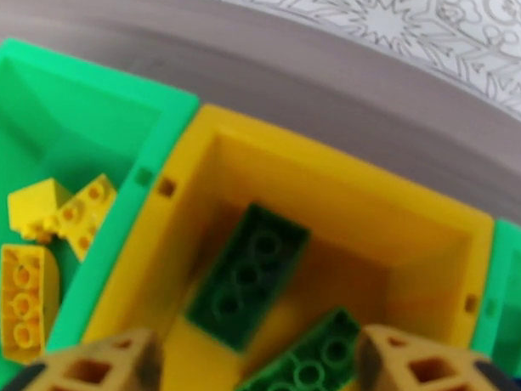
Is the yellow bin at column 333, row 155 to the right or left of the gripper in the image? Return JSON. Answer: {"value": "right"}
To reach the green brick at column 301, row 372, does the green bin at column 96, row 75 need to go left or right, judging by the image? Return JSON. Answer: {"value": "right"}
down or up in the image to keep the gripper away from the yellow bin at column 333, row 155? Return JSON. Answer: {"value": "down"}
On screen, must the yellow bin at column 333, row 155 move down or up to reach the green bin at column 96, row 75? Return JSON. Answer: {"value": "up"}
